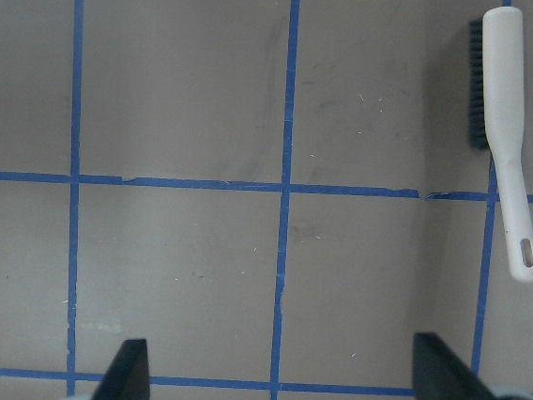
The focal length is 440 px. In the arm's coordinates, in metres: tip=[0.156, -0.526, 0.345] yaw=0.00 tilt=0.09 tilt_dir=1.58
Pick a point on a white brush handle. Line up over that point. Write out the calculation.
White brush handle: pixel (502, 23)
Spot straight below the gripper: (258, 235)
Offset right in the image ≈ 0.250 m
Offset up in the image ≈ 0.216 m
Image right, in the arm's axes = (cos(yaw), sin(yaw)) = (cos(0.00), sin(0.00)) = (1.000, 0.000)
Image up, in the arm's axes = (-sin(yaw), cos(yaw)) = (0.000, 1.000)
Move = offset right × image right + offset up × image up = 0.250 × (1.000, 0.000) + 0.216 × (0.000, 1.000) = (0.250, 0.216) m
New position = tip + move = (0.156, -0.526) + (0.250, 0.216) = (0.406, -0.310) m
Distance to move = √(0.250² + 0.216²) = 0.330 m
Lined up before the move (within 0.02 m)? 0.330 ≥ 0.02, so no
